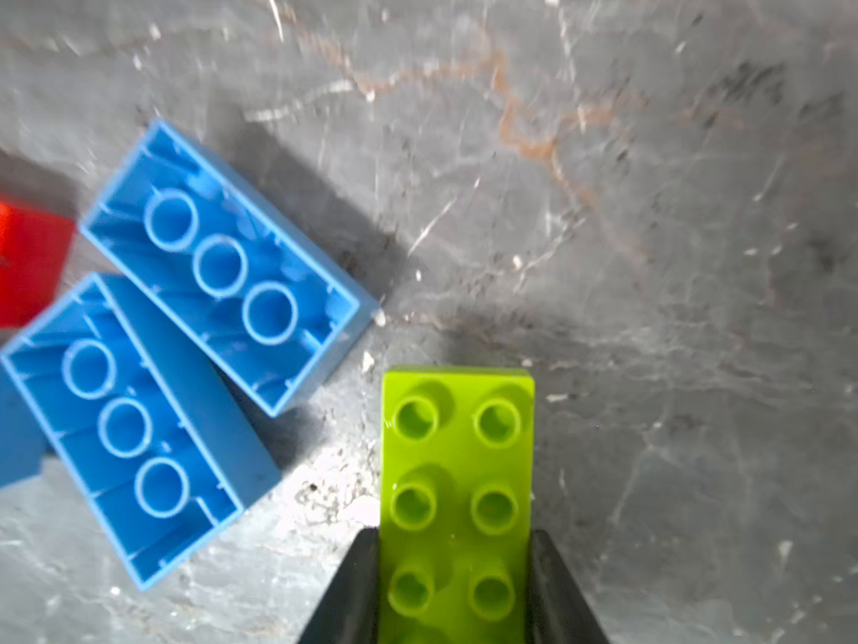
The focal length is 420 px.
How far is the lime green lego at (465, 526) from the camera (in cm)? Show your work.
True size ≈ 2.9 cm
Edges: (380, 525), (528, 528)
Apparent size = √((528 - 380)² + (528 - 525)²) = 148 px
Depth = focal length × true size / apparent size = 420 × 2.9 / 148 = 8.2 cm
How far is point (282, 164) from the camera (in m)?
0.121
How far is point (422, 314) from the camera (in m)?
0.117
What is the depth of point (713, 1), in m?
0.111
